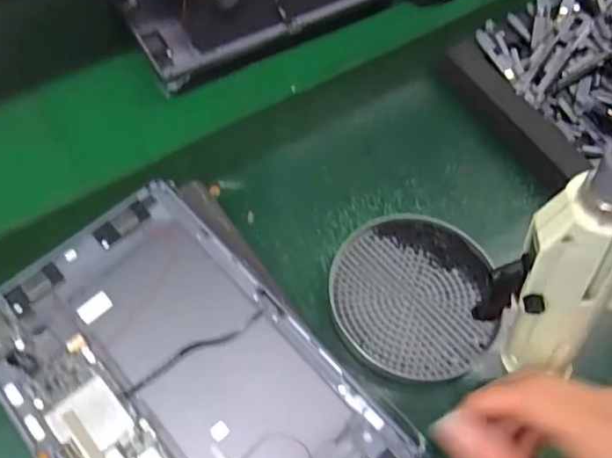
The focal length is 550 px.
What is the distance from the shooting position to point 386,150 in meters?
0.449

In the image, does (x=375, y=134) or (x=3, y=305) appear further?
(x=375, y=134)

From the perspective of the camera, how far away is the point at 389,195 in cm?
43.2

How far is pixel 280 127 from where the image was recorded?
44.5 cm

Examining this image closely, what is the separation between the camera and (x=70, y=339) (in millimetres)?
348

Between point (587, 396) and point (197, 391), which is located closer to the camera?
point (587, 396)

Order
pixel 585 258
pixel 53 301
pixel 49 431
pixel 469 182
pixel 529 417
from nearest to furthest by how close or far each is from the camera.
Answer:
pixel 585 258 < pixel 529 417 < pixel 49 431 < pixel 53 301 < pixel 469 182

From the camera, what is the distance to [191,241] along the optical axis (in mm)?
382

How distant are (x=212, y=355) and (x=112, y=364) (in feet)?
0.206

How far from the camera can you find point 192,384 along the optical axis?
341 mm

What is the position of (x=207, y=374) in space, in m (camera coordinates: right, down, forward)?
(-0.062, 0.091, 0.344)

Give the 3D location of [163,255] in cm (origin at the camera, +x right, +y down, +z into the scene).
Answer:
(-10.0, 1.8, 37.9)

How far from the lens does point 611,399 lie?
10.18 inches

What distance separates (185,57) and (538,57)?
295mm

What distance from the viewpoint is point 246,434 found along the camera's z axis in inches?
13.01

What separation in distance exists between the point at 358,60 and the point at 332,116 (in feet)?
0.237

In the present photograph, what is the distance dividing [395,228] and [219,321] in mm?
143

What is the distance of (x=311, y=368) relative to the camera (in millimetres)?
349

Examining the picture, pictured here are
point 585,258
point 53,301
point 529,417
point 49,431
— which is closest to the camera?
point 585,258

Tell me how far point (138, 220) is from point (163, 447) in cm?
15.4

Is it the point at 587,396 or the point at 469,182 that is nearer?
the point at 587,396

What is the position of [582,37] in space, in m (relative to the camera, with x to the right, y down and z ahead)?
(0.225, -0.157, 0.456)

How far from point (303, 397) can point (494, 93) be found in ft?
0.948
